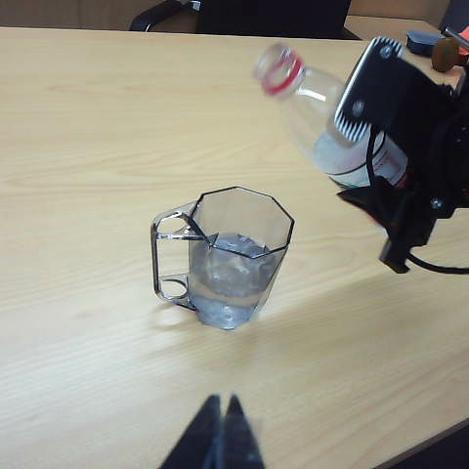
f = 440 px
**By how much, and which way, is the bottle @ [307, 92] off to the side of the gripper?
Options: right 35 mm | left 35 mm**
right 35 mm

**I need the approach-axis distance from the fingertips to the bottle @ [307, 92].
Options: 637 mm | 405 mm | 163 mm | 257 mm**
257 mm

